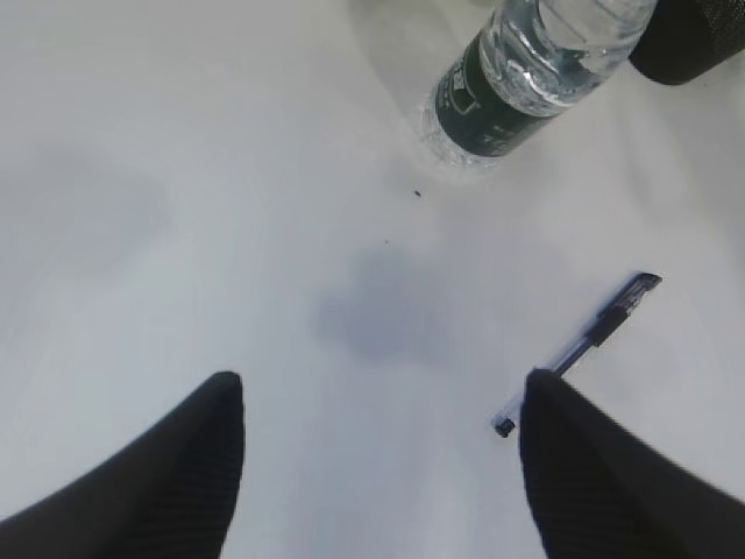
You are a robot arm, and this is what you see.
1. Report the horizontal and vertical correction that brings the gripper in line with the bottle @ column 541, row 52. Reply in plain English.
Adjust 69 mm to the right and 67 mm up.
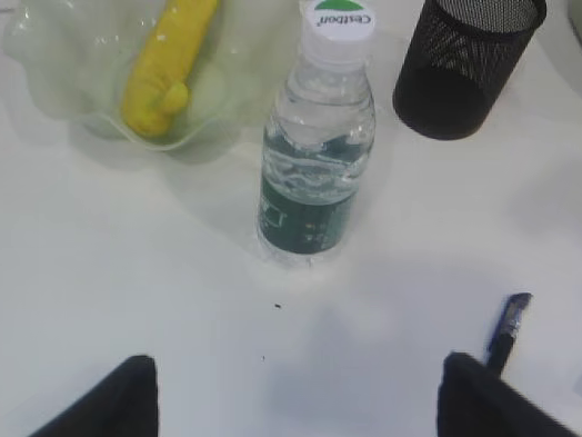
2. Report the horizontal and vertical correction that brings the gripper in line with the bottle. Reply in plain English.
Adjust 11 mm to the right and 28 mm up.
